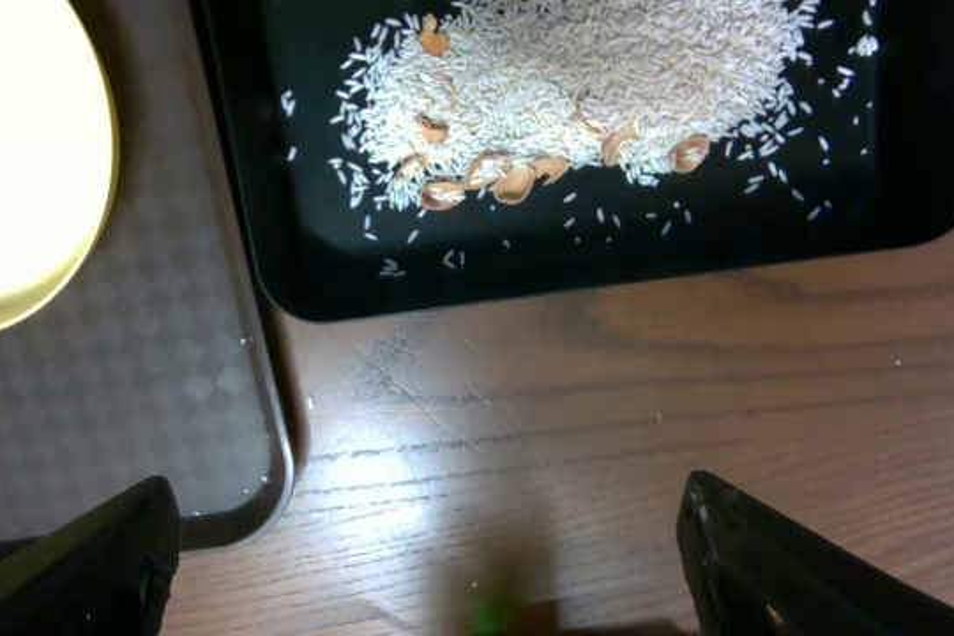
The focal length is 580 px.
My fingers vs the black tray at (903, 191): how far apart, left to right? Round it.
Right: 8 inches

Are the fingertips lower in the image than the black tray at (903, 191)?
Yes

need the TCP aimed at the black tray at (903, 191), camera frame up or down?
Up

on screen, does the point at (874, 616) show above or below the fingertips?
Below

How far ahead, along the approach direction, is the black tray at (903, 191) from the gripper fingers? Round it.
7 inches

